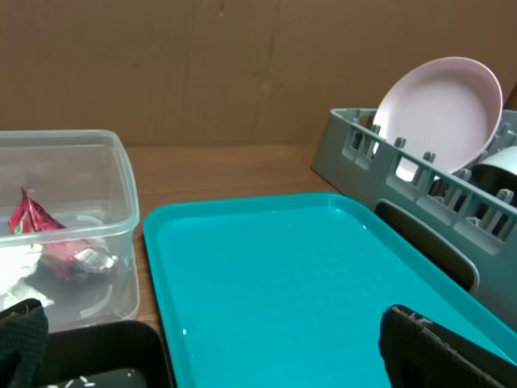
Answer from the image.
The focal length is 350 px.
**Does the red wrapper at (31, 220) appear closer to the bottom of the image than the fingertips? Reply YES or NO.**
NO

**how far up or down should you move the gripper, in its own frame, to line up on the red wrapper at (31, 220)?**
down by 0.103 meters

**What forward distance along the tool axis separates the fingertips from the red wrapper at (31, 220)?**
0.230 meters

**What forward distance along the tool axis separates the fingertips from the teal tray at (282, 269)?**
0.227 meters

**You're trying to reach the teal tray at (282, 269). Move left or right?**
right

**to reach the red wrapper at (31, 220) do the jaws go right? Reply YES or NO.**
NO

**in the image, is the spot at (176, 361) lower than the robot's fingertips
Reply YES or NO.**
YES

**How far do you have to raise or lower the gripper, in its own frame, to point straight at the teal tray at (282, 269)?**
down by 0.161 meters

